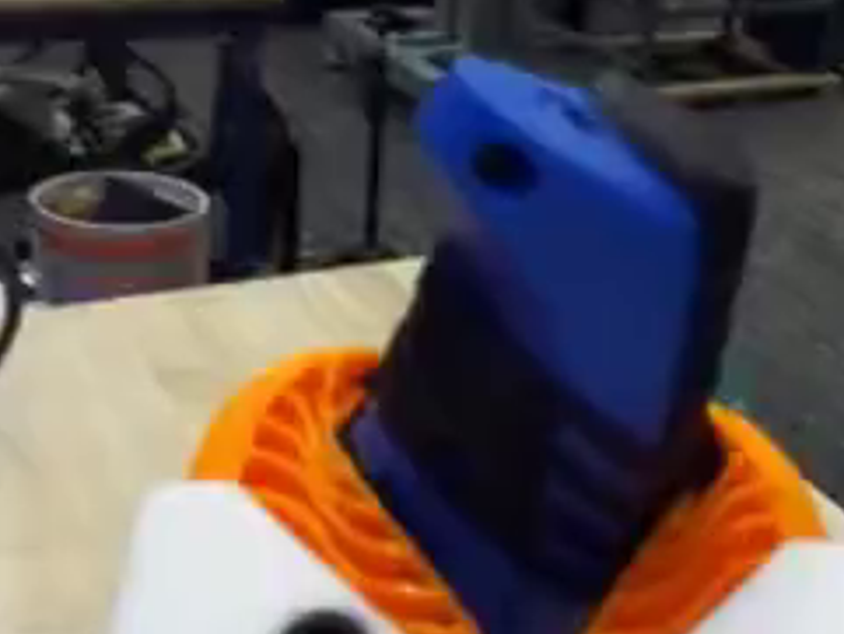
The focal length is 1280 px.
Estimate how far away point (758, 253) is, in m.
3.564
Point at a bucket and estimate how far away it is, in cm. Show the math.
Position in the image: (120, 222)
Edge pixels: (33, 238), (211, 238)
Apparent span = 211 − 33 = 178 px
True span ≈ 14.9 cm
Depth = focal length × true span ÷ apparent span = 1280 × 14.9 ÷ 178 = 107.1 cm
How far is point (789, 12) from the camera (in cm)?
511.8
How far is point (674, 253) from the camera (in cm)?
16.0
